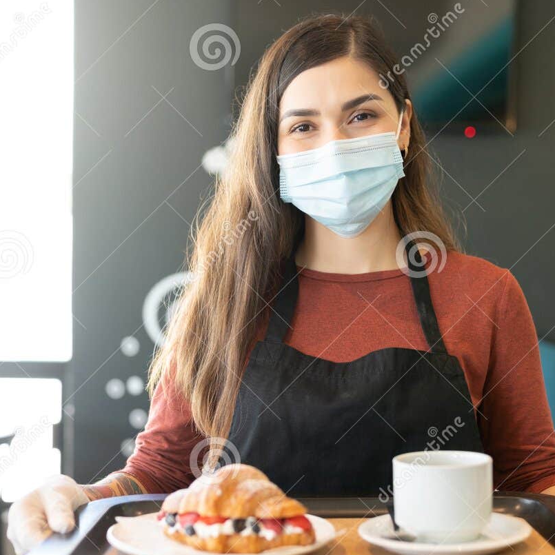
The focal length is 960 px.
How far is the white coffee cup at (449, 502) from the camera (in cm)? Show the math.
Edge pixels: (392, 496), (492, 496)
Real size parallel to the image plane ≈ 10.5 cm
Apparent size = 492 - 392 = 100 px
Distance from the camera = focal length × real size / apparent size = 960 × 10.5 / 100 = 100.8 cm
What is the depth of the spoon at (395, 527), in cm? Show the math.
Edge pixels: (389, 501), (412, 542)
Real size parallel to the image plane ≈ 5.0 cm
Apparent size = √((412 - 389)² + (542 - 501)²) = 47 px
Distance from the camera = focal length × real size / apparent size = 960 × 5.0 / 47 = 102.1 cm
